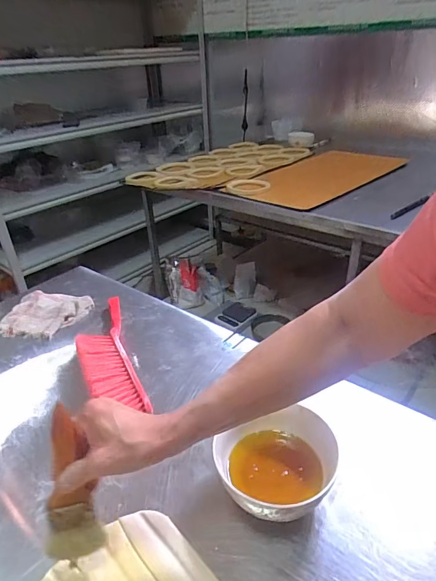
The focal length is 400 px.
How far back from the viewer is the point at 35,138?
2.246m

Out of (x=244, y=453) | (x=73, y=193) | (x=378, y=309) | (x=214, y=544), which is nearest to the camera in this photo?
(x=378, y=309)

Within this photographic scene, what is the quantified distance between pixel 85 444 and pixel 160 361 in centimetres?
34.6

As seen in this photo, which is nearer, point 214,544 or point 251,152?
point 214,544

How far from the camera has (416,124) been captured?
2.197m

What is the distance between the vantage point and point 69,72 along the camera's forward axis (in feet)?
7.782

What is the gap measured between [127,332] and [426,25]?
2309 millimetres

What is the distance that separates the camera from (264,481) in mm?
501

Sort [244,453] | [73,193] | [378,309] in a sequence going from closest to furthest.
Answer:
[378,309] → [244,453] → [73,193]

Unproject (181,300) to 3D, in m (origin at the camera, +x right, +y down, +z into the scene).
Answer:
(-0.189, 0.051, 2.075)

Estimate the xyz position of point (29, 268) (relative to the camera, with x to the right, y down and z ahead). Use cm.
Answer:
(-110.9, -12.9, 234.1)

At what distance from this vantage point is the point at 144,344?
2.568 ft

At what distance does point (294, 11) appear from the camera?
95.18 inches

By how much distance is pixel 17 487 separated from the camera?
546 mm

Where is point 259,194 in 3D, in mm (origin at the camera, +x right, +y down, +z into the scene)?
(170, -390, 1626)

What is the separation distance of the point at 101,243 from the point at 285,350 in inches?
95.77

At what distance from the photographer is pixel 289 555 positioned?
1.475 ft

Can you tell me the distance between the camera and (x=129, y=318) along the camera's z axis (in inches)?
34.50

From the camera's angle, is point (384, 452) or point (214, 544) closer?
point (214, 544)

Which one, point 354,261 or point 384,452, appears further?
point 354,261

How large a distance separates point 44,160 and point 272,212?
1.872 meters

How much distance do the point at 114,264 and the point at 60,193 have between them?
2.039 ft

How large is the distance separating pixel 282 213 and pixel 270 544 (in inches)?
43.53
